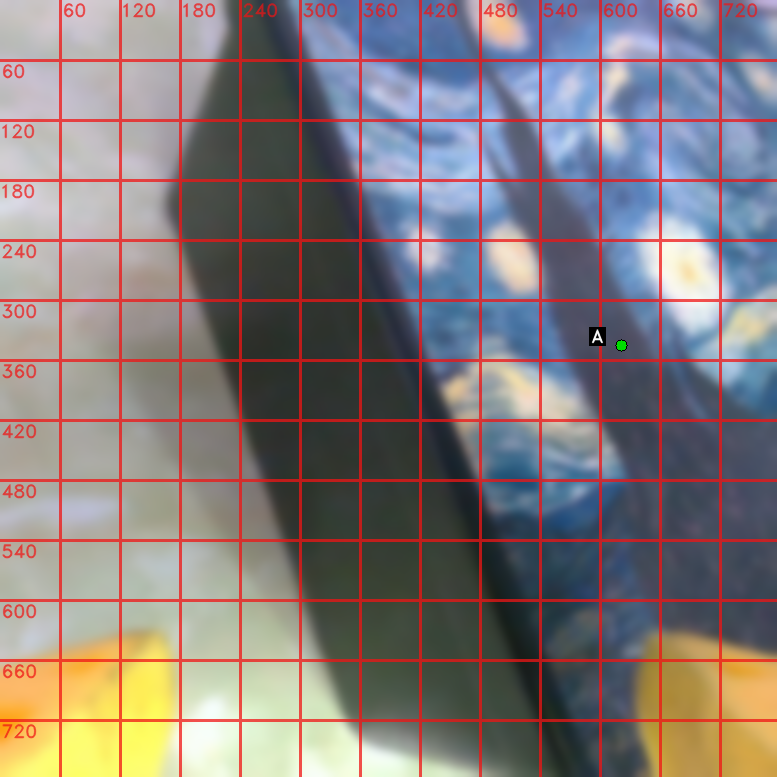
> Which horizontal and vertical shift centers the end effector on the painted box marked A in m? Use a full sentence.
To aim the arm at the painted box marked A, jog it 0.045m to the right and 0.015m up.
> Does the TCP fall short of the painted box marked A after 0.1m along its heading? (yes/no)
no
